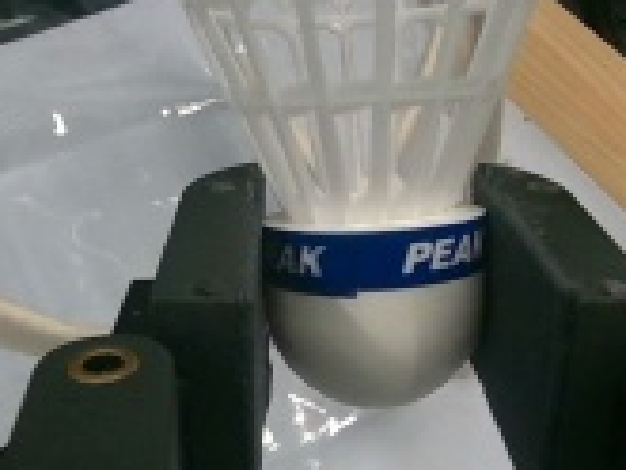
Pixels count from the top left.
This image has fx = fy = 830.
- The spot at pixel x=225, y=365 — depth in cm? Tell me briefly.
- Maybe 7.9 cm.
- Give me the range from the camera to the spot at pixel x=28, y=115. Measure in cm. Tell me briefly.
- Maybe 43.6 cm.
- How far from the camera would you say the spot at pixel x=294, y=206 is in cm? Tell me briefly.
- Maybe 9.7 cm.
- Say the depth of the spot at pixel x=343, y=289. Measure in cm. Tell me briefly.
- 9.5 cm, roughly.
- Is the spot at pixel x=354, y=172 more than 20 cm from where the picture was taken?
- no
